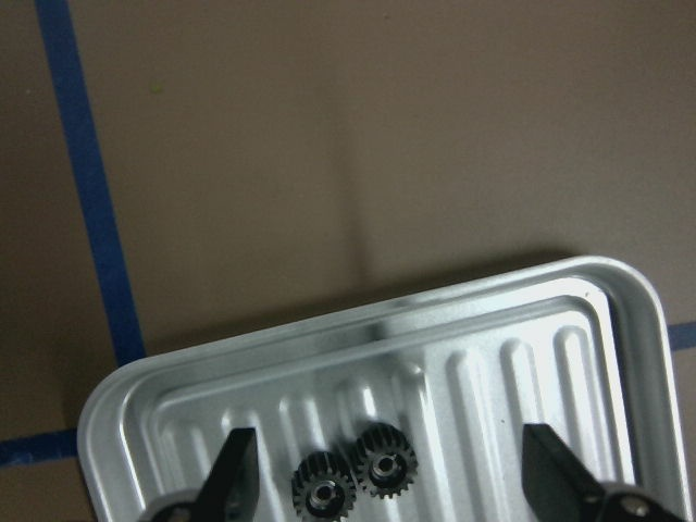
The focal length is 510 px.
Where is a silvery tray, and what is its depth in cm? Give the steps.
Pixel: (609, 327)
Edge pixels: (88, 401), (673, 386)
Span in pixels = √((673 - 88)² + (401 - 386)²) = 585 px
Physical span ≈ 19.7 cm
Depth = focal length × physical span / span in pixels = 510 × 19.7 / 585 = 17.2 cm
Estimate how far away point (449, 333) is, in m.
0.178
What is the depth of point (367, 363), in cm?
17.7
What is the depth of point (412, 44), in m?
0.171
